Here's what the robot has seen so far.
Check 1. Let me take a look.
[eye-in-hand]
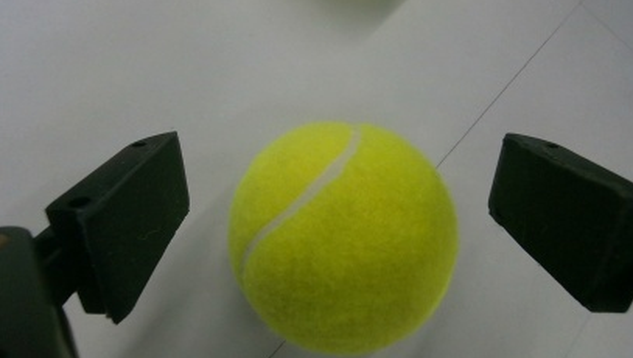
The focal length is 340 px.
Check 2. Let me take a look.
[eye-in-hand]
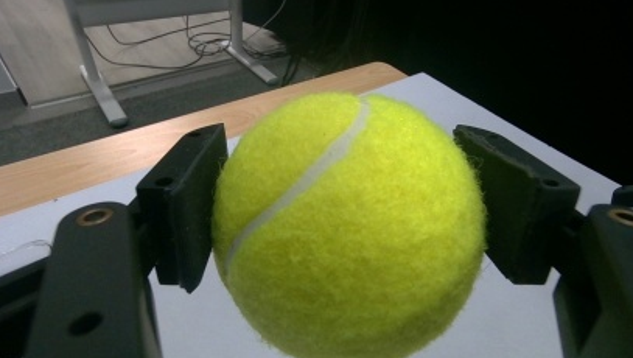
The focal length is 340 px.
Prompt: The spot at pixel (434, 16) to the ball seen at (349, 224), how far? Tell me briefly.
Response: 142.9 cm

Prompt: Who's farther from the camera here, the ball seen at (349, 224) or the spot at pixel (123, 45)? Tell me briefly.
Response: The spot at pixel (123, 45) is the farther one.

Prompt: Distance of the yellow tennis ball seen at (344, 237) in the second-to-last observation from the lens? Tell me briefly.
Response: About 7.1 cm.

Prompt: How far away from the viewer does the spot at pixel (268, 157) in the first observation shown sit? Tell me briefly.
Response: Around 8.5 cm.

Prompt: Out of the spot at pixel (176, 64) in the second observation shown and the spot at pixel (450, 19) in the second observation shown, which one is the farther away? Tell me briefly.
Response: Probably the spot at pixel (176, 64) in the second observation shown.

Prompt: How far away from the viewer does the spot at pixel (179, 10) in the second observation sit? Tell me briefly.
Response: Depth: 164.0 cm.

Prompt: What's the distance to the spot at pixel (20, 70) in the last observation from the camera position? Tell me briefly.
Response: Roughly 161.4 cm from the viewpoint.

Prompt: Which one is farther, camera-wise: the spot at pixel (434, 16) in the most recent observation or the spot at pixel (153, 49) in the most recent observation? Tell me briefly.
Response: It would be the spot at pixel (153, 49) in the most recent observation.

